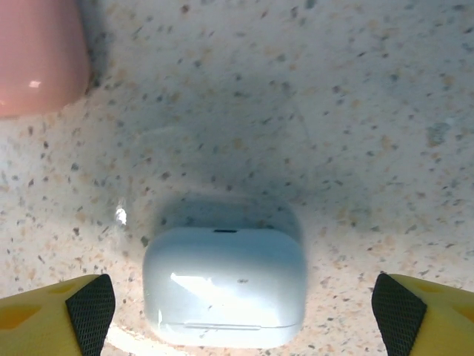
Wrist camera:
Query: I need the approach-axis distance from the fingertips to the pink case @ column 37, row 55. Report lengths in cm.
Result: 2.0 cm
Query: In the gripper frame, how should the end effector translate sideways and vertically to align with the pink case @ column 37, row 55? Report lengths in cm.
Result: 5.8 cm left / 6.8 cm up
